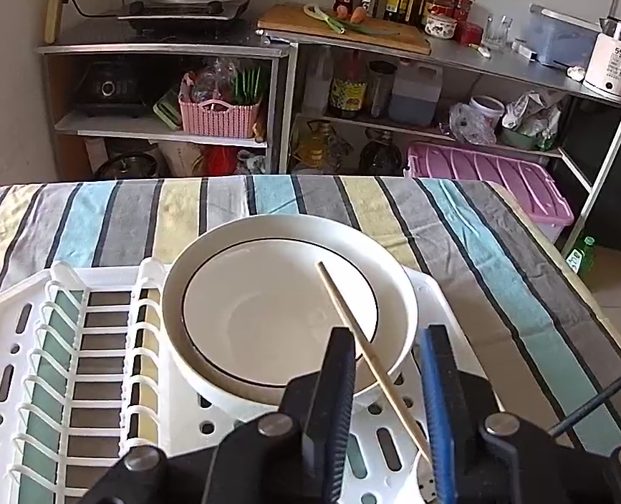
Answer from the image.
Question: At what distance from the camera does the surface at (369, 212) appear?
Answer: 46.3 centimeters.

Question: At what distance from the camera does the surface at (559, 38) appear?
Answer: 110.3 centimeters.

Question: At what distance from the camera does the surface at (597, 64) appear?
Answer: 97.9 centimeters.

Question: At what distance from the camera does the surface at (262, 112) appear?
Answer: 114.4 centimeters.

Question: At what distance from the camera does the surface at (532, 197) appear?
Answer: 127.3 centimeters.

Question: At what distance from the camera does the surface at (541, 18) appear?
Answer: 111.7 centimeters.

